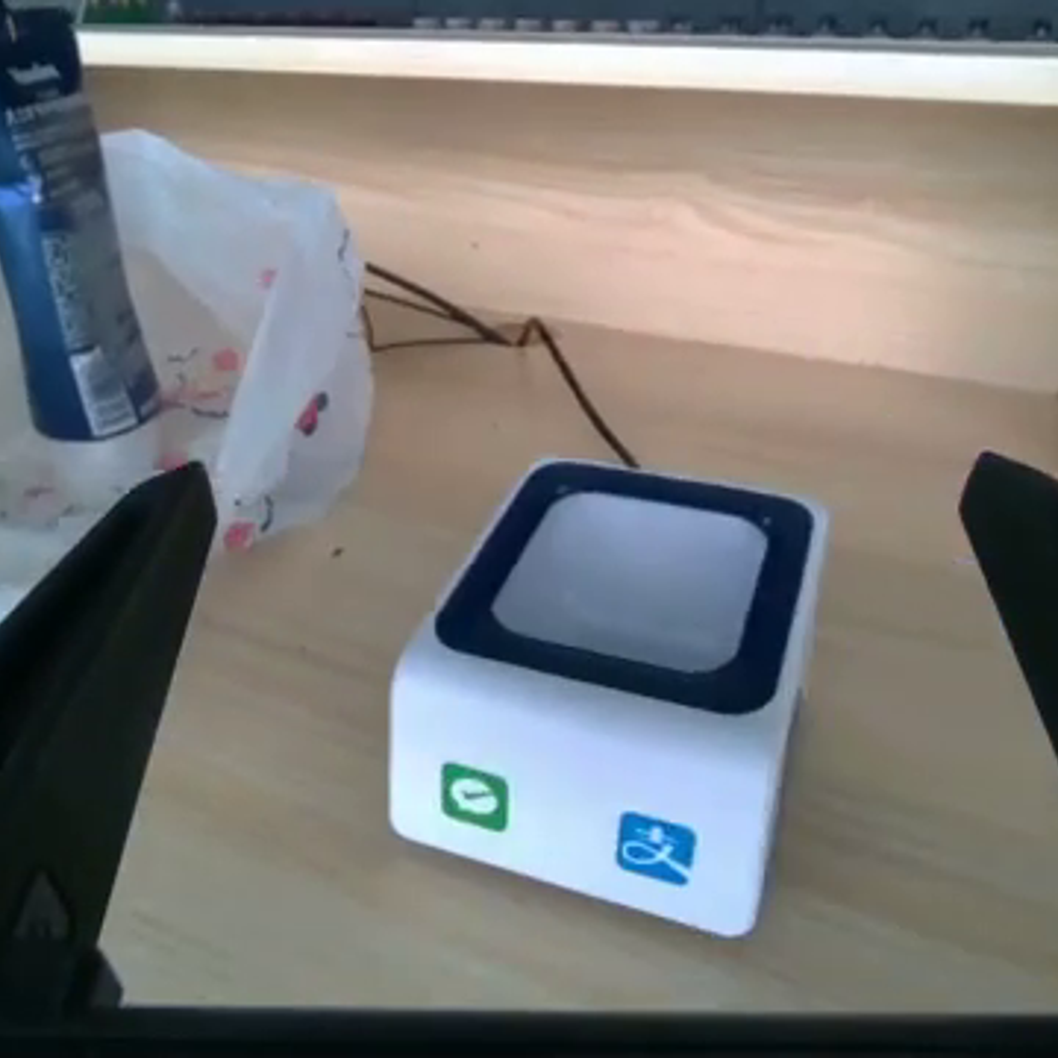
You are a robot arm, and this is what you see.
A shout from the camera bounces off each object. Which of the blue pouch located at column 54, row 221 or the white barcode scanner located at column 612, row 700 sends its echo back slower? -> the blue pouch
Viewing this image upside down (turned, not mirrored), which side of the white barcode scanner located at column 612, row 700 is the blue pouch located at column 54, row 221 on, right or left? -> right
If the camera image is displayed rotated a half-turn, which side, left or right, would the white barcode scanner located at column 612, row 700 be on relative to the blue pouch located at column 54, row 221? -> left
